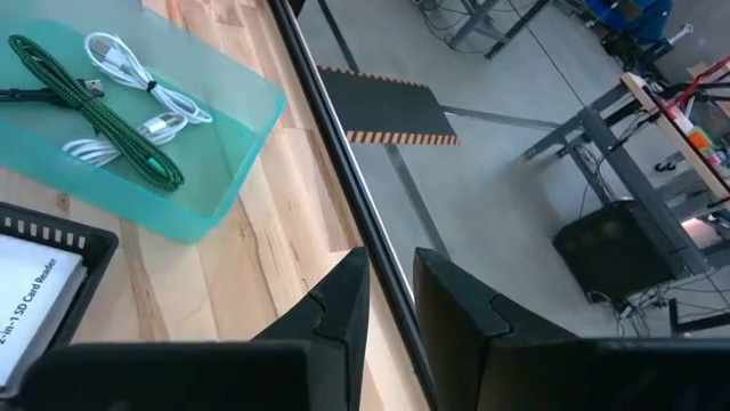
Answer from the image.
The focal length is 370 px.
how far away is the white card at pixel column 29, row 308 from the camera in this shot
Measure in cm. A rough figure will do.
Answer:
Approx. 23 centimetres.
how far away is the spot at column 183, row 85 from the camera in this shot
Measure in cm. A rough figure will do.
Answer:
Approx. 41 centimetres.
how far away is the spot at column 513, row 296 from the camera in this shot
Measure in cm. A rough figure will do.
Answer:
Approx. 200 centimetres.
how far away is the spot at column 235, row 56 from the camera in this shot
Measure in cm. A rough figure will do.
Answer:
Approx. 49 centimetres.
